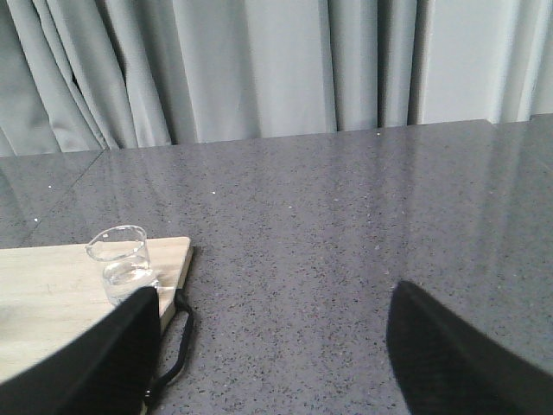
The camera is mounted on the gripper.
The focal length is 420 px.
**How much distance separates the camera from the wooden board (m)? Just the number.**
0.402

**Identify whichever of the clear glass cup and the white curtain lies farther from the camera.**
white curtain

